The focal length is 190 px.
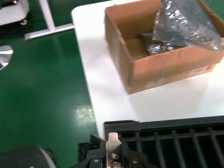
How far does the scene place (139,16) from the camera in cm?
67.3

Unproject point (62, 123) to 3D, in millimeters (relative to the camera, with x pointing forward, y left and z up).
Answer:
(1279, 333, -270)

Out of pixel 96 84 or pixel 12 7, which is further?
pixel 12 7

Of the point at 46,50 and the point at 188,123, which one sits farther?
the point at 46,50

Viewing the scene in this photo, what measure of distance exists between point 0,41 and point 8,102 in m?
0.72

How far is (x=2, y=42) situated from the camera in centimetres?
172.5

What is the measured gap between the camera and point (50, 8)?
2041mm

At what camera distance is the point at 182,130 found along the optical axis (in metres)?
0.41

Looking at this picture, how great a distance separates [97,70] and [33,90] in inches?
37.03

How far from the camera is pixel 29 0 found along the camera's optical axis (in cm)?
211.3

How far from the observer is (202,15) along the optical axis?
41.8 cm

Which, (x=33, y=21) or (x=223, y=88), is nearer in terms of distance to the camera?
(x=223, y=88)

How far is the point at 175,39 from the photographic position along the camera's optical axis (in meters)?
0.38

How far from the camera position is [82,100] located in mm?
1383

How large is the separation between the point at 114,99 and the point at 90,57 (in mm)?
196

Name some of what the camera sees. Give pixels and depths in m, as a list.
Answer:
- box (165, 69): 0.554 m

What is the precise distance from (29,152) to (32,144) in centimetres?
24.6

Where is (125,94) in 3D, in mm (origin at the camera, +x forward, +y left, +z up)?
(613, -42, -31)
